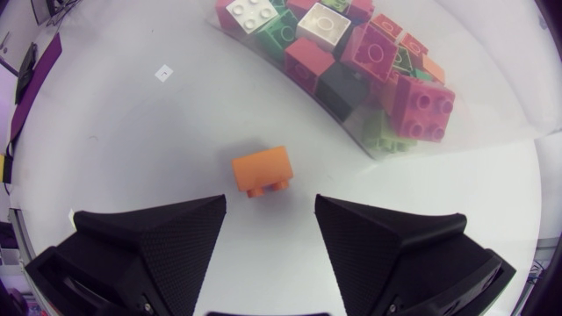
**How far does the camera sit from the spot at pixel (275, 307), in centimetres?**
I'd estimate 11.6 cm.

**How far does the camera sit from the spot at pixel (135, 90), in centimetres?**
I'd estimate 16.1 cm.

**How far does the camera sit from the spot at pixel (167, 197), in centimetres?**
I'd estimate 13.6 cm.

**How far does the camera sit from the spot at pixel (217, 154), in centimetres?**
I'd estimate 14.4 cm.

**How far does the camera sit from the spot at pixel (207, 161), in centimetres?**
I'd estimate 14.3 cm.

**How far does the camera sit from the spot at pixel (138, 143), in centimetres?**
I'd estimate 14.7 cm.

